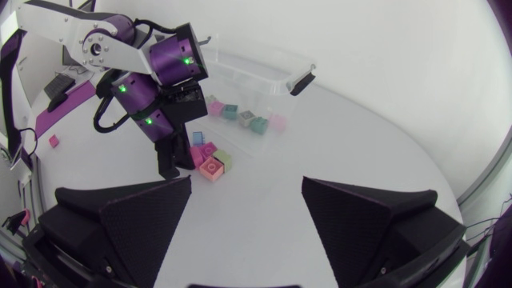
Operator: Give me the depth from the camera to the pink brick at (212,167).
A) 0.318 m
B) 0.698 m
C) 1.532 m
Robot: A)
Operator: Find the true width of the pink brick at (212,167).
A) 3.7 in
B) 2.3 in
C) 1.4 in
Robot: C)
